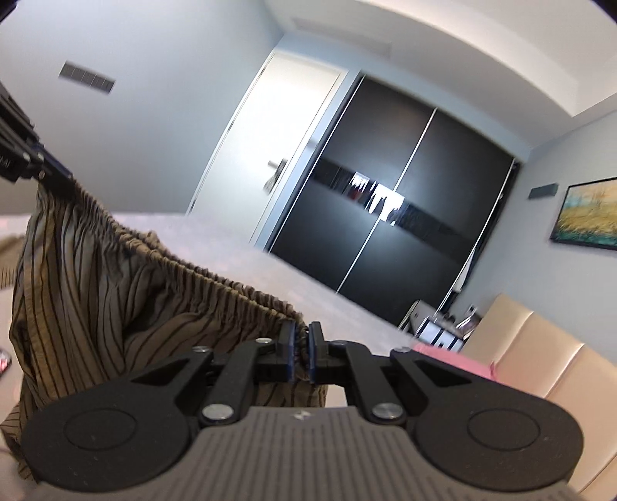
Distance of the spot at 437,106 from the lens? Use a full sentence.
The estimated depth of the spot at 437,106 from the camera is 2.20 m.
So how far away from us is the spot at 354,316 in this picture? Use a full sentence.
From the viewpoint of this photo, the spot at 354,316 is 1.49 m away.
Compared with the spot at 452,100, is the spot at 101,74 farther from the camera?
No.
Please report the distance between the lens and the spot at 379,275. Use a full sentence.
In camera coordinates, the spot at 379,275 has a depth of 2.56 m.
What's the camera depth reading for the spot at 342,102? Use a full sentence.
The picture puts the spot at 342,102 at a depth of 2.41 m.
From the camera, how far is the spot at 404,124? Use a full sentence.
The spot at 404,124 is at a depth of 2.33 m.
